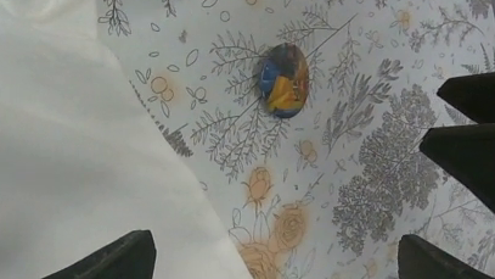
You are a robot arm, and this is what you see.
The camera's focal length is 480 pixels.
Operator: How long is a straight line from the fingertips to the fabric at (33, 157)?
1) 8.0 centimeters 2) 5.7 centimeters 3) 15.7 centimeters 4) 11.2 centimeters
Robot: 4
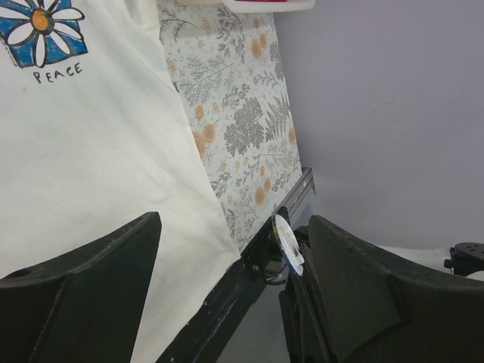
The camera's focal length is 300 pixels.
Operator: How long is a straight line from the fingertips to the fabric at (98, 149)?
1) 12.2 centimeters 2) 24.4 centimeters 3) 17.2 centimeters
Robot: 2
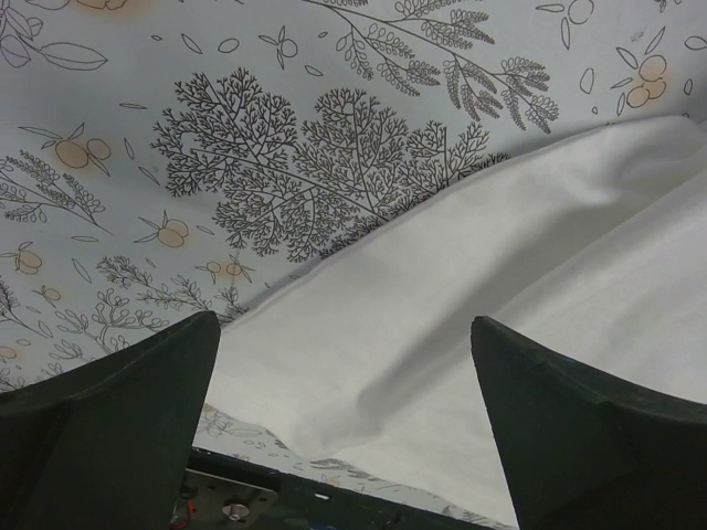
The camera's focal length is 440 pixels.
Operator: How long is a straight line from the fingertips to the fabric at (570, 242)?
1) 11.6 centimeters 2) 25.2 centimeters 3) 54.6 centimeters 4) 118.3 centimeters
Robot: 1
